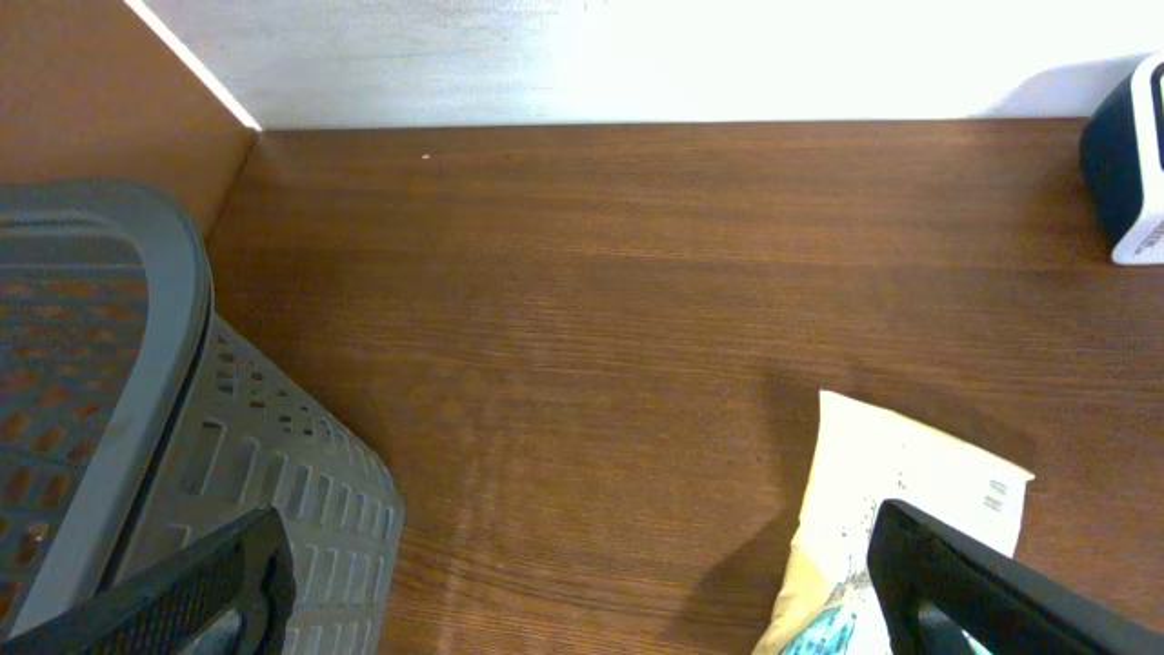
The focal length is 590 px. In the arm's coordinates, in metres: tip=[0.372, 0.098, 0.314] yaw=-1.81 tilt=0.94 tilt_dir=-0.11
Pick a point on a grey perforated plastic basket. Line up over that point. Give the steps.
Grey perforated plastic basket: pixel (110, 366)
Where the gripper would land: (667, 608)
Error right in the picture ≈ -0.317 m
Error up in the picture ≈ 0.122 m
Picture right, in the arm's axes = (cos(yaw), sin(yaw)) = (cos(-1.81), sin(-1.81)) = (-0.237, -0.972)
Picture up, in the arm's axes = (-sin(yaw), cos(yaw)) = (0.972, -0.237)
Move = error right × picture right + error up × picture up = -0.317 × (-0.237, -0.972) + 0.122 × (0.972, -0.237) = (0.194, 0.279) m
Target = tip + move = (0.372, 0.098) + (0.194, 0.279) = (0.566, 0.377) m
Length of the move = √(0.194² + 0.279²) = 0.340 m
Already lined up (within 0.02 m)? 0.340 ≥ 0.02, so no
